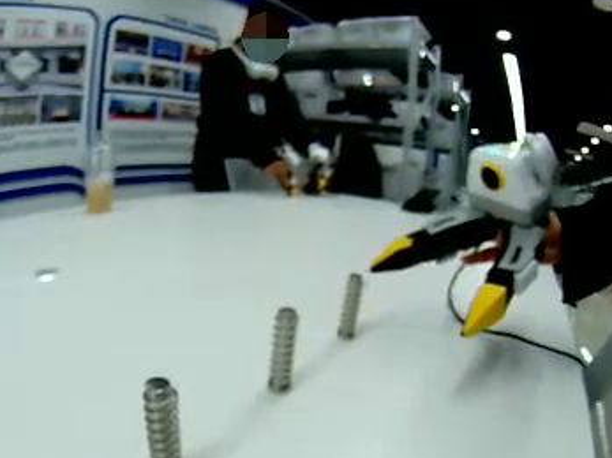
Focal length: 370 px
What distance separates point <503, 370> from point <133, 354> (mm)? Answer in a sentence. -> I'd say 320 millimeters.
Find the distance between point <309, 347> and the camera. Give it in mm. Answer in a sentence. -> Its depth is about 298 millimeters.
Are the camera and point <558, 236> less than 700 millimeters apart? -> yes
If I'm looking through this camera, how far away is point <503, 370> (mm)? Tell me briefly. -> Estimated at 292 millimeters.
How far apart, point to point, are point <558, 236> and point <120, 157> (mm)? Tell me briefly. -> Looks like 2366 millimeters.
